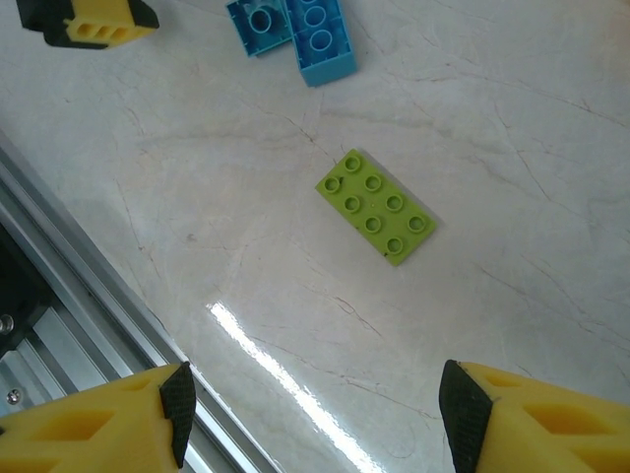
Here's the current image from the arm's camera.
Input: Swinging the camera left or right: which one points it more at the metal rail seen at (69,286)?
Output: Left.
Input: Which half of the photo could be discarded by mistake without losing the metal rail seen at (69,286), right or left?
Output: Right.
